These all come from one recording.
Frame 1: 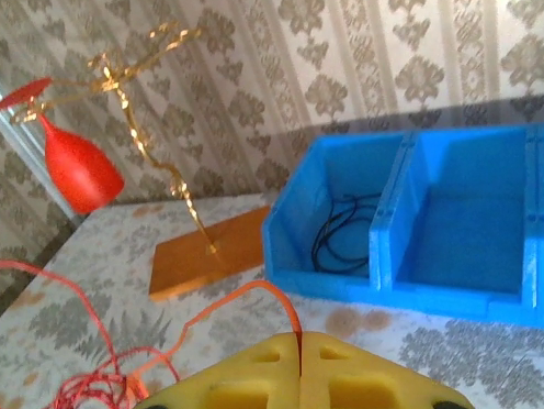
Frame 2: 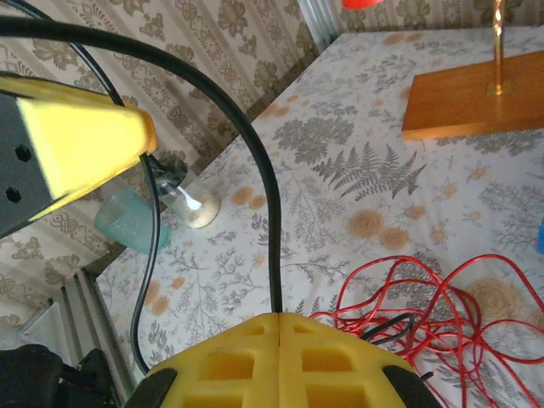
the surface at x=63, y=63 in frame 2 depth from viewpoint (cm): 51.2
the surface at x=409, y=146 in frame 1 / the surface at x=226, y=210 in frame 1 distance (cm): 36.6
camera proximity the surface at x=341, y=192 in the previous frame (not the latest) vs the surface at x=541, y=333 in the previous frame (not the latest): surface at x=541, y=333 in the previous frame (not the latest)
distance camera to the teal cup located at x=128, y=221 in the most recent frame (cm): 48.2
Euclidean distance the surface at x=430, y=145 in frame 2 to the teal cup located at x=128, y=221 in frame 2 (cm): 42.6
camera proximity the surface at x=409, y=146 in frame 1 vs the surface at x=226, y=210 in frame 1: surface at x=409, y=146 in frame 1
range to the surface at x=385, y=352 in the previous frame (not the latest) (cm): 47.7
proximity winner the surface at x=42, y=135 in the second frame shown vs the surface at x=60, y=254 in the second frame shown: surface at x=42, y=135 in the second frame shown
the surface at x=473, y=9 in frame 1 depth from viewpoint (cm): 52.1
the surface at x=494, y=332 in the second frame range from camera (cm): 26.4
